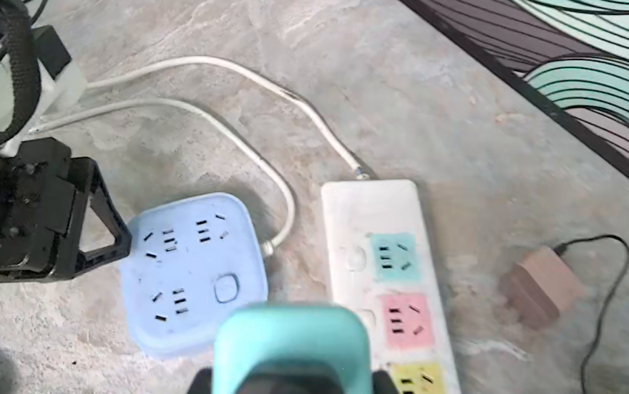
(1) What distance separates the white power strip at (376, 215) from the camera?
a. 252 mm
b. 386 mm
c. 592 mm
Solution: b. 386 mm
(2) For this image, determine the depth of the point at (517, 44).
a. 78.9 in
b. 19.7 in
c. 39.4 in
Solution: b. 19.7 in
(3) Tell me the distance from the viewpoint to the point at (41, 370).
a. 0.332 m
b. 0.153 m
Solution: a. 0.332 m
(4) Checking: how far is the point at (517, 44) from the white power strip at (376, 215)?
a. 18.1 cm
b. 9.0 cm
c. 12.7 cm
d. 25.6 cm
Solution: d. 25.6 cm
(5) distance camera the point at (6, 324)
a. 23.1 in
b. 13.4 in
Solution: b. 13.4 in
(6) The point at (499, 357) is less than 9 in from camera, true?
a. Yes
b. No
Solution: b. No
